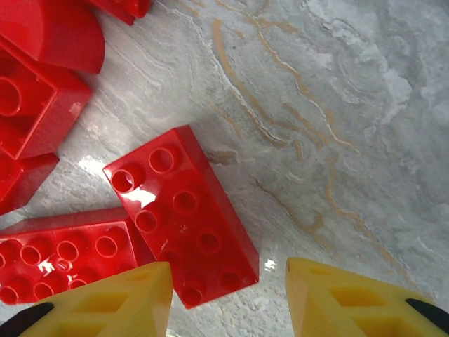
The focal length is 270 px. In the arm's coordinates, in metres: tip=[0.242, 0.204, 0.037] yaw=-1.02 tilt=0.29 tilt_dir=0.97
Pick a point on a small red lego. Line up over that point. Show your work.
Small red lego: at (165, 184)
Spot straight below the gripper: (230, 263)
Offset right in the picture ≈ -0.022 m
Offset up in the picture ≈ 0.030 m
Picture right, in the arm's axes = (cos(yaw), sin(yaw)) = (cos(-1.02), sin(-1.02)) = (0.523, -0.852)
Picture up, in the arm's axes = (-sin(yaw), cos(yaw)) = (0.852, 0.523)
Move = offset right × picture right + offset up × picture up = -0.022 × (0.523, -0.852) + 0.030 × (0.852, 0.523) = (0.014, 0.034) m
Target = tip + move = (0.242, 0.204) + (0.014, 0.034) = (0.256, 0.238) m
Distance to move = √(0.014² + 0.034²) = 0.037 m
Lined up already (within 0.02 m)? 0.037 ≥ 0.02, so no
